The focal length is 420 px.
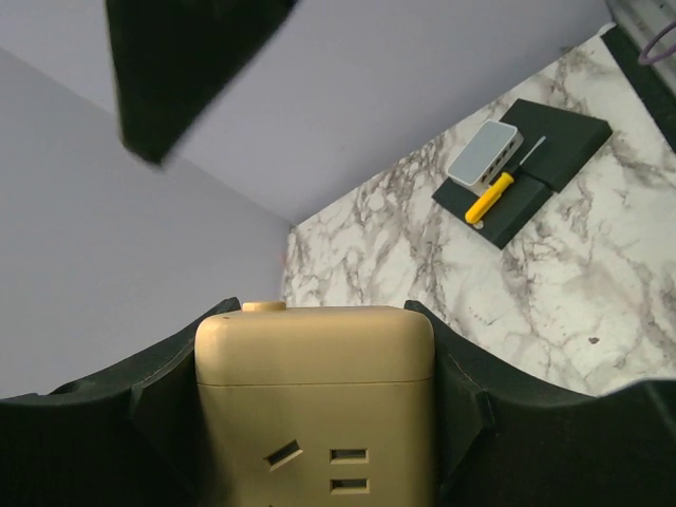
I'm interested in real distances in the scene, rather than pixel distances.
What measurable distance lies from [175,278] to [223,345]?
0.724 m

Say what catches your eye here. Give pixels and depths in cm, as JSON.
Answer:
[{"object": "socket", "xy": [315, 354], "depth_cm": 9.0}]

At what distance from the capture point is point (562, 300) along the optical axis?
478mm

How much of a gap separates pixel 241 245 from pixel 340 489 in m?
0.851

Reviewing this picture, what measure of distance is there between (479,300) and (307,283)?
1.322 ft

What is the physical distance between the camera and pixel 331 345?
91 millimetres

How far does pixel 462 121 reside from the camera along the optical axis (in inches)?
29.40

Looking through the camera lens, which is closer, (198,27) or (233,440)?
(233,440)

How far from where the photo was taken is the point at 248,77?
0.730 m

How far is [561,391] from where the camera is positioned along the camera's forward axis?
0.233 feet

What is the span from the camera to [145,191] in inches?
30.63

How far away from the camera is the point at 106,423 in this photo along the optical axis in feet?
0.204

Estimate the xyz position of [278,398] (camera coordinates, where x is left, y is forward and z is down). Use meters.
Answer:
(0.014, 0.090, 0.030)

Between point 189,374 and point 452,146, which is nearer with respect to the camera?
point 189,374

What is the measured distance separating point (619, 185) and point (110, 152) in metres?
0.809

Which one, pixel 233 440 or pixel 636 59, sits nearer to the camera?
pixel 233 440

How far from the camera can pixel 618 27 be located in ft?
1.948

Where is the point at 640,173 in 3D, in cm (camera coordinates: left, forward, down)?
(-35.0, 47.8, -9.9)
